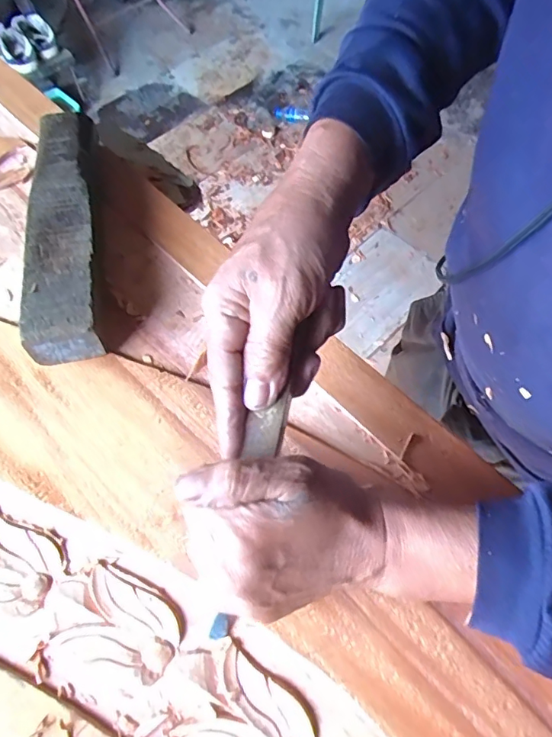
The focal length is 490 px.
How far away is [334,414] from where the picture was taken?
378mm

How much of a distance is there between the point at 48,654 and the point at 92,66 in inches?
86.86

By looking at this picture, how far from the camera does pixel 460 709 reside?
0.285 metres

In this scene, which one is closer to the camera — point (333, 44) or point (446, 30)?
point (446, 30)

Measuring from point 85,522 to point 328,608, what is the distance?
17.3cm

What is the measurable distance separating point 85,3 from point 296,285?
2.452 meters

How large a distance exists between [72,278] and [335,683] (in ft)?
1.110

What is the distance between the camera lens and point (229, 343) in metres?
0.277

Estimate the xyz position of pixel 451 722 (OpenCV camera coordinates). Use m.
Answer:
(0.101, 0.205, 0.282)

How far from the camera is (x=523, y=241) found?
285mm

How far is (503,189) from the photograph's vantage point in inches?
12.05

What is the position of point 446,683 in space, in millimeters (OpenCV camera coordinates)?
(102, 188, 292)

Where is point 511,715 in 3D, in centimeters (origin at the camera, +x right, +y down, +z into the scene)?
(13.7, 20.2, 28.5)

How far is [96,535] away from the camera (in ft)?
1.095

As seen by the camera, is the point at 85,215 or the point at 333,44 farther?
the point at 333,44

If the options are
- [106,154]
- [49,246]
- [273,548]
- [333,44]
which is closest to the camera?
[273,548]

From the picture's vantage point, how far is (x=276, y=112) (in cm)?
198.4

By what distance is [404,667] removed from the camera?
0.966 ft

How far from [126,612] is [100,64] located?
2.216m

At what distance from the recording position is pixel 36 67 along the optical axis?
162.0cm

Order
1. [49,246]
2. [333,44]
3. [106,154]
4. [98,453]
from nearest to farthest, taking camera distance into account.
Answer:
[98,453]
[49,246]
[106,154]
[333,44]

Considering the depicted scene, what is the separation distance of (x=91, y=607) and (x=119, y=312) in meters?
0.229
